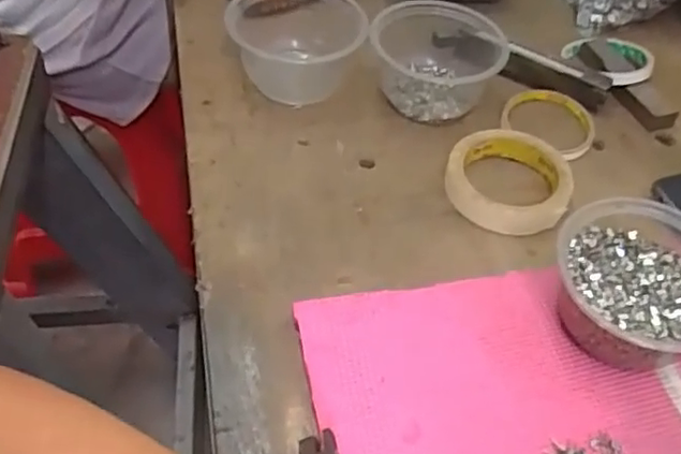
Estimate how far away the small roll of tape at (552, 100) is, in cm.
61.4
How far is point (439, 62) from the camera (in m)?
0.576
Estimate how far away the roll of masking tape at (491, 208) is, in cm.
54.6
